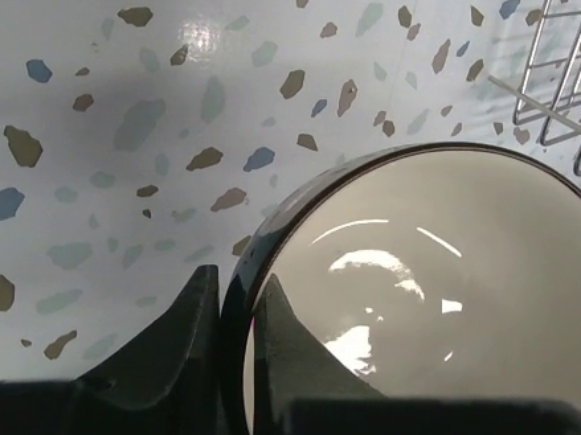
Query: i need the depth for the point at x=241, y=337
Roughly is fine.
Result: Roughly 5 inches.
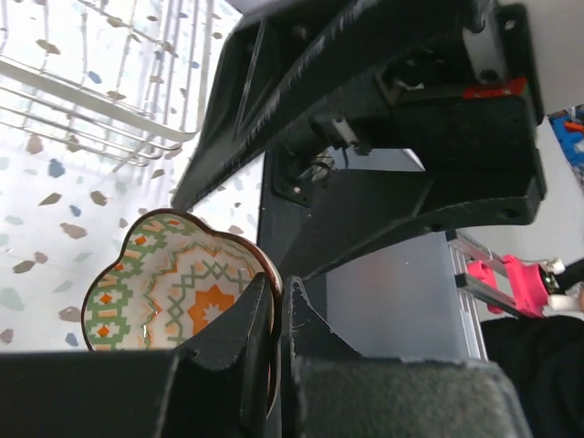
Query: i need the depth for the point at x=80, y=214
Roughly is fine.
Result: Roughly 12 inches.
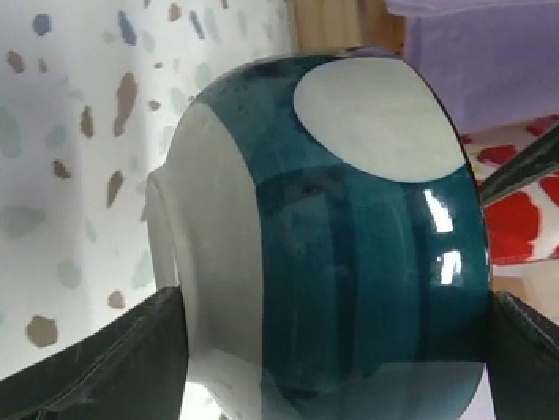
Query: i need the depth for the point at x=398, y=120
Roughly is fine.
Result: Roughly 5 inches.
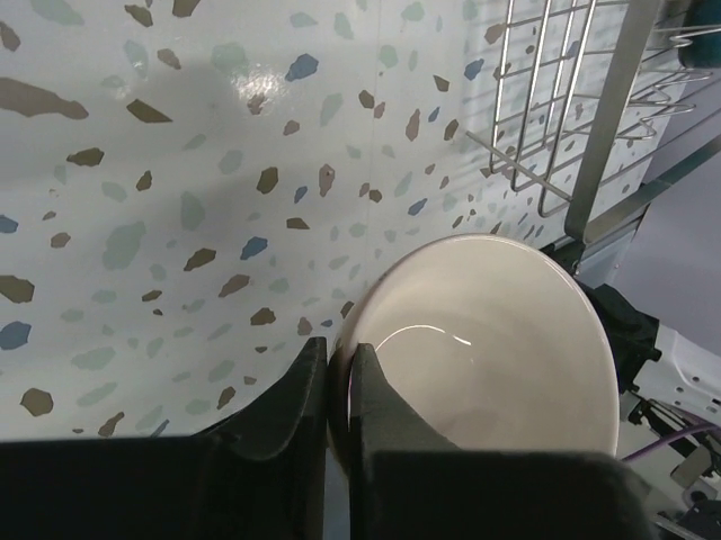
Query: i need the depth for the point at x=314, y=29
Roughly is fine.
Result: Roughly 8 inches.
